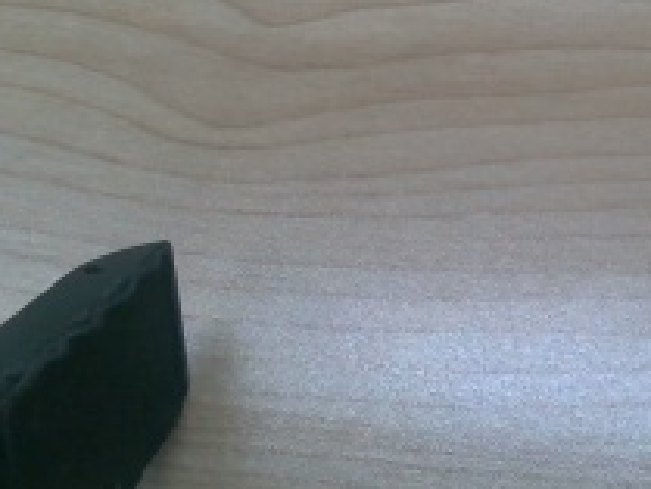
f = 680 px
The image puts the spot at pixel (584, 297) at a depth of 103 millimeters.
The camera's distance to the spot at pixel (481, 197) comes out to 113 millimeters.
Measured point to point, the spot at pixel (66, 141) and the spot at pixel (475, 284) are 77 millimeters apart.
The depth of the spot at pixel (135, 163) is 125 millimeters.
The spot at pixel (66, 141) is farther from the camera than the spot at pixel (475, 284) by 22 millimeters.
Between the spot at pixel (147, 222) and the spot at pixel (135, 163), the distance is 12 millimeters.
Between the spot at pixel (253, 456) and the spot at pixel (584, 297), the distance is 56 millimeters.
